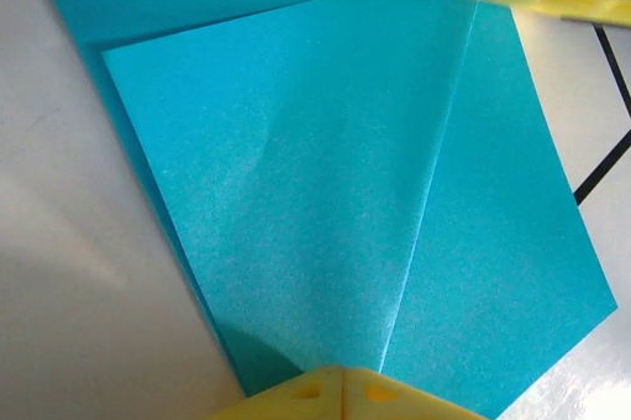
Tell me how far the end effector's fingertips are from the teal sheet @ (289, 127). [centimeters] About 5 centimeters.
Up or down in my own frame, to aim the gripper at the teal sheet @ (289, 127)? Up.
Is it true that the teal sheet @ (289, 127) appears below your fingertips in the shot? No.
